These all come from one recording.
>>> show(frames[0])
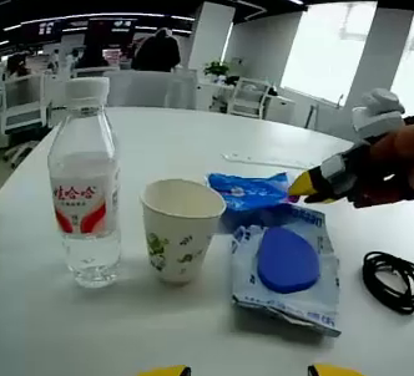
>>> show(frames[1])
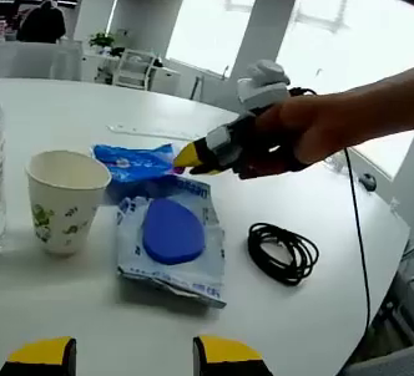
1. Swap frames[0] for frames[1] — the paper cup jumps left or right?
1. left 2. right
1. left
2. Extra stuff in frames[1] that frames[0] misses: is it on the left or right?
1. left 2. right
2. right
